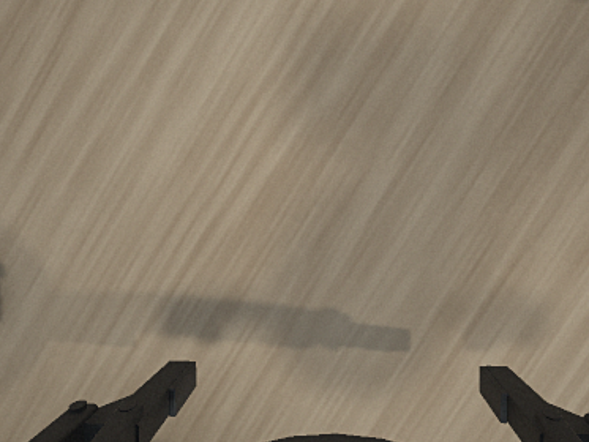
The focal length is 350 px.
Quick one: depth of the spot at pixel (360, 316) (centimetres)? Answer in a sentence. Seen from the camera, the spot at pixel (360, 316) lies at a depth of 15.8 centimetres.
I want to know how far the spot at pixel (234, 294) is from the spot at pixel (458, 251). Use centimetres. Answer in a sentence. A string stretched from the spot at pixel (234, 294) to the spot at pixel (458, 251) would measure 10.3 centimetres.
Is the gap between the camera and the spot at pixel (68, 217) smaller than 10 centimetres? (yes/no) no
